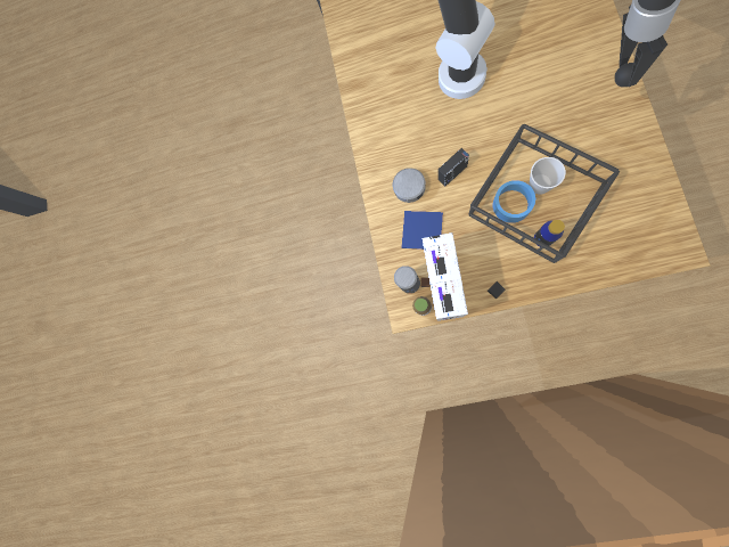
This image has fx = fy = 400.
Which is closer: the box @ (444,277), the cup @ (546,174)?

the box

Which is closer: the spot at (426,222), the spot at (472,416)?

the spot at (426,222)

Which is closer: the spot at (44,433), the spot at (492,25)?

the spot at (492,25)

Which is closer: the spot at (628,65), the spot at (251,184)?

the spot at (628,65)

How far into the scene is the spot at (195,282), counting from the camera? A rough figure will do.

73 in

